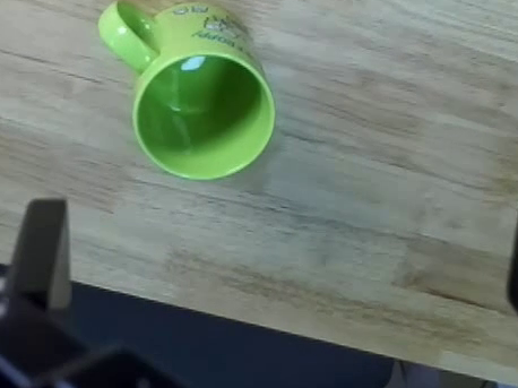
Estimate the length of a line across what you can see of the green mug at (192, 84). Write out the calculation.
Actual size ≈ 11.5 cm
Edge pixels: (166, 9), (225, 175)
Apparent size = √((225 - 166)² + (175 - 9)²) = 176 px
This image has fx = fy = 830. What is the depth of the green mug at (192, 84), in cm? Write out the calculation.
Distance from the camera = focal length · actual size / apparent size = 830 · 11.5 / 176 = 54.2 cm
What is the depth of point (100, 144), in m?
0.610
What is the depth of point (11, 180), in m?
0.623
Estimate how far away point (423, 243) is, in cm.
65.8
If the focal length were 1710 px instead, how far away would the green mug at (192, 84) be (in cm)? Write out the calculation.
Distance from the camera = focal length · actual size / apparent size = 1710 · 11.5 / 176 = 111.7 cm
